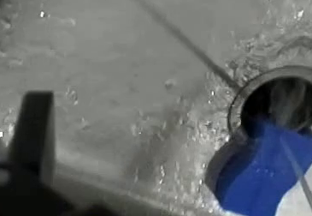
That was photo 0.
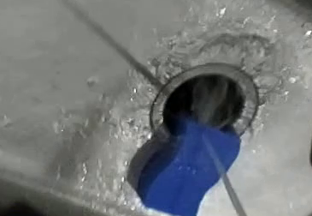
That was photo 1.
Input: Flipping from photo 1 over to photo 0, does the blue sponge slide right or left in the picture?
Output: right
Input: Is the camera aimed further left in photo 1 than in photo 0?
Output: no
